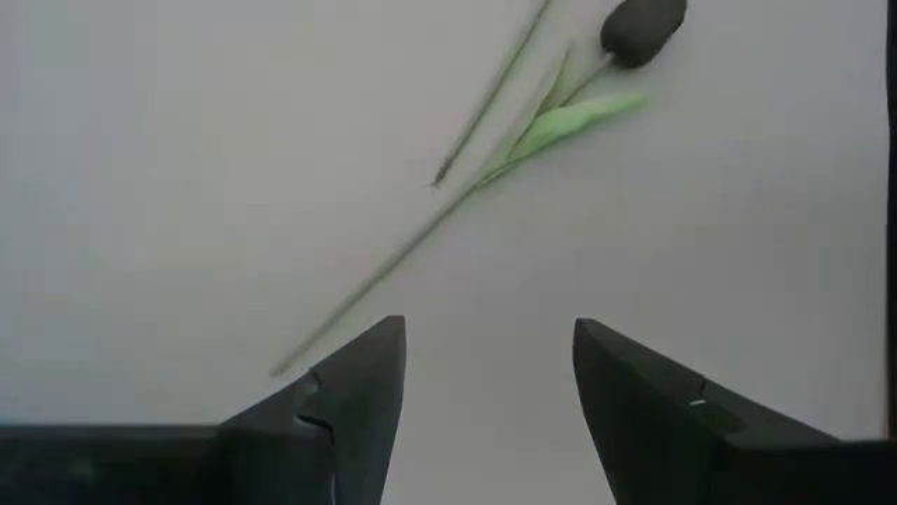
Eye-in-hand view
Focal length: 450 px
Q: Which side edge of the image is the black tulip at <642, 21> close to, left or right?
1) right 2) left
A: 1
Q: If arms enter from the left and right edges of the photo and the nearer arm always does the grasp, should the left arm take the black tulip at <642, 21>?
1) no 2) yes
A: 1
